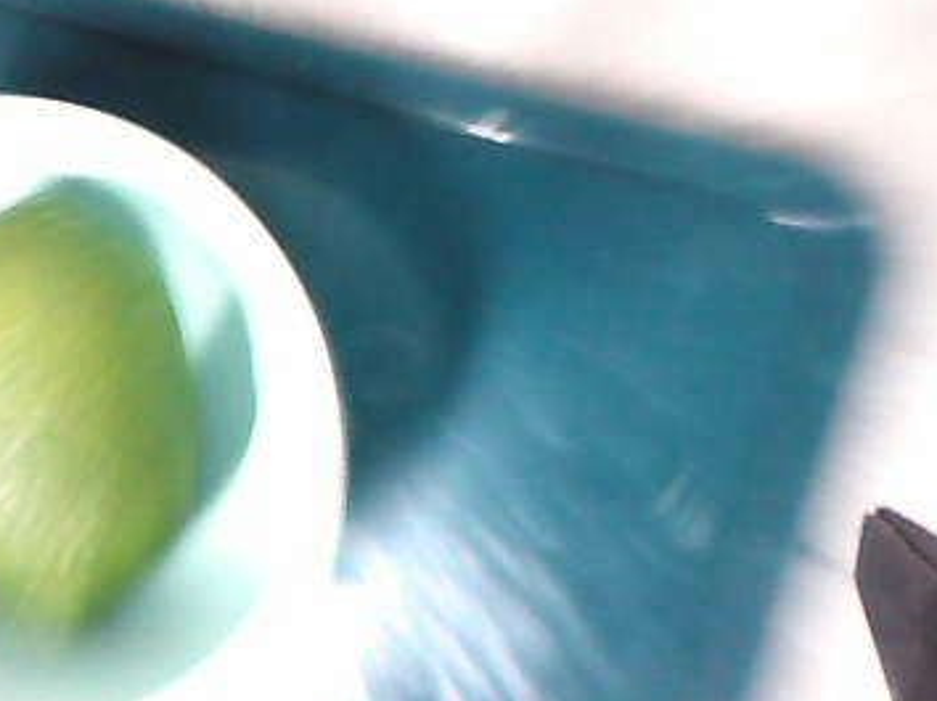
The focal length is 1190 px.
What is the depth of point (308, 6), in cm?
24.5
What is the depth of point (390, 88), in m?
0.242
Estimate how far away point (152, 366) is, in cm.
21.0
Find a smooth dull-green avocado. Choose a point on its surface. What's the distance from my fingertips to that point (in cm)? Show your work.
Where the fingertips would meet: pixel (427, 549), depth ≈ 12.3 cm
Smooth dull-green avocado: pixel (46, 392), depth ≈ 20.3 cm
Ahead = object depth − fingertip depth = 20.3 − 12.3 = 8.0 cm
Right of the fingertips ≈ -6.4 cm
Down from the fingertips ≈ -0.8 cm
Distance = √(ahead² + right² + down²) = √(8.0² + (-6.4)² + (-0.8)²) = 10.3 cm
